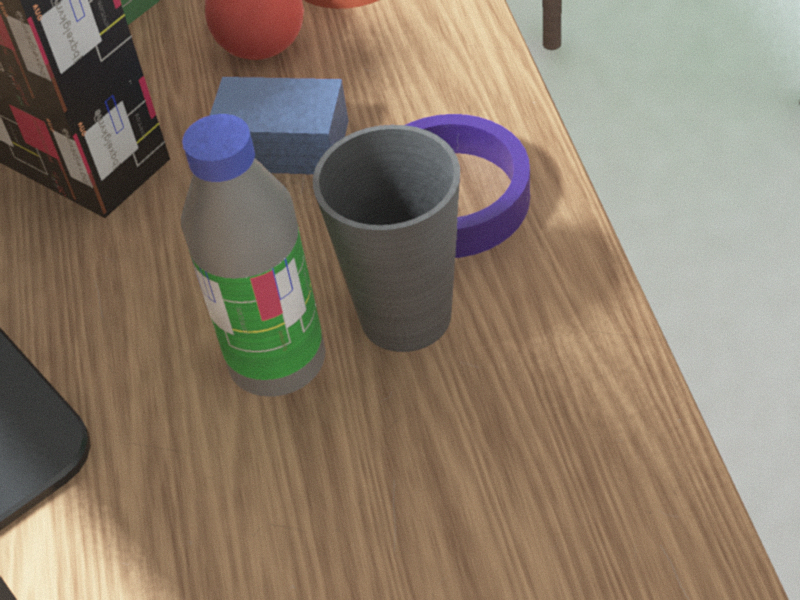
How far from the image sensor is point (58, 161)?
2.471ft

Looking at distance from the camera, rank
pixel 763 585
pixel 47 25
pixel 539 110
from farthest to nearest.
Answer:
pixel 539 110 > pixel 47 25 > pixel 763 585

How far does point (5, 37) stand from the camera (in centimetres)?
68.4

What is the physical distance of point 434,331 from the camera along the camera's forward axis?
67.9 cm

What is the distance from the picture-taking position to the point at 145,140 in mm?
770

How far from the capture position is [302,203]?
0.763 m

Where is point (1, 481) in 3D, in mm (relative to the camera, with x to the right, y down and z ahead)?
(-200, 91, 644)

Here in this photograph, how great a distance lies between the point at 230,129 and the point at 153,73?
0.999ft

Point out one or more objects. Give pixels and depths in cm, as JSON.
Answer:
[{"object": "block", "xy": [286, 118], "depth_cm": 76.1}]

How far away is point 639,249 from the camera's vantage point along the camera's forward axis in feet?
5.372

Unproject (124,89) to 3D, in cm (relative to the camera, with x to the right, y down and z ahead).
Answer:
(-15.8, -12.0, 73.7)

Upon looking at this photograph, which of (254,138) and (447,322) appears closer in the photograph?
(447,322)

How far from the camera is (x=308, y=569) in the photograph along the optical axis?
0.608 metres

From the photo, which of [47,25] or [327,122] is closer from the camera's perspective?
[47,25]

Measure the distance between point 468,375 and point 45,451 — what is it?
0.721ft

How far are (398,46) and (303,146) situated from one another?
0.128 meters

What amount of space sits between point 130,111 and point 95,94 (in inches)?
1.30

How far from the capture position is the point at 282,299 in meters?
0.622
